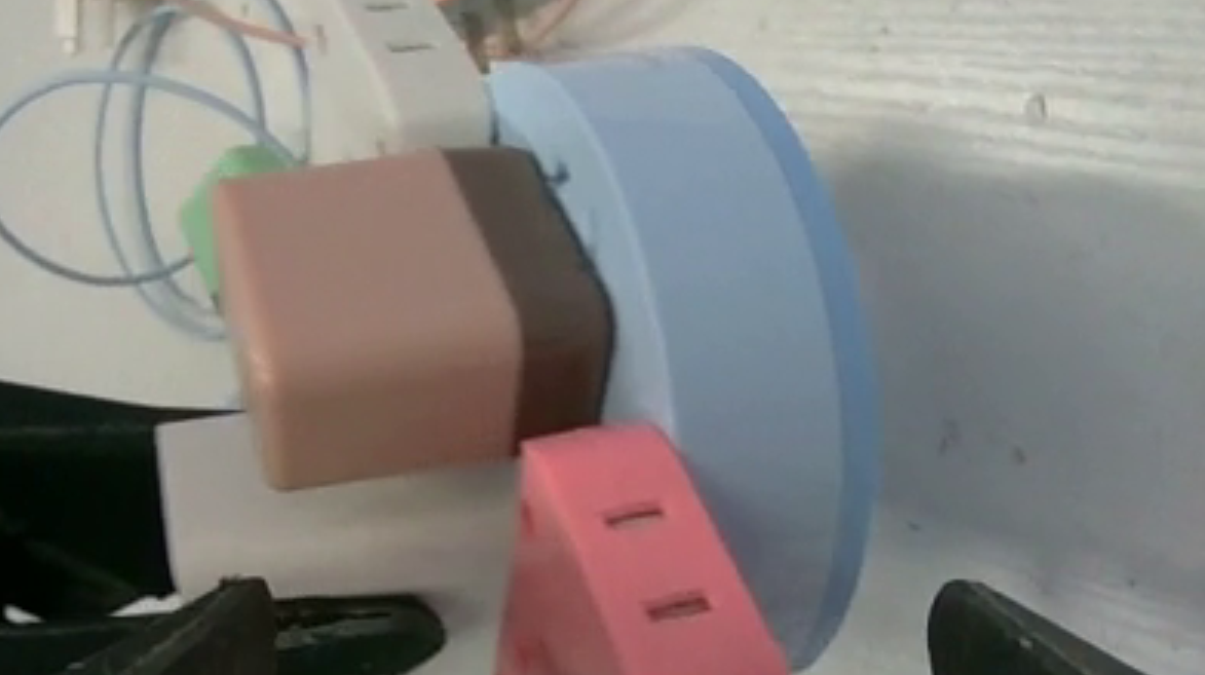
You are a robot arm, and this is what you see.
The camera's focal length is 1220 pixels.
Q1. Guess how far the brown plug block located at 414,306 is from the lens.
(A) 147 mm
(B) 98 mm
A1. A

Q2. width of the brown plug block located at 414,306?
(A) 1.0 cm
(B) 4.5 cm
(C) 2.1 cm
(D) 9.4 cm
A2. B

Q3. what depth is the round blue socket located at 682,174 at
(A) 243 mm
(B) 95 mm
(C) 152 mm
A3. C

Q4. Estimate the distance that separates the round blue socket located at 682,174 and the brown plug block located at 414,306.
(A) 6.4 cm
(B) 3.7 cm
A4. B

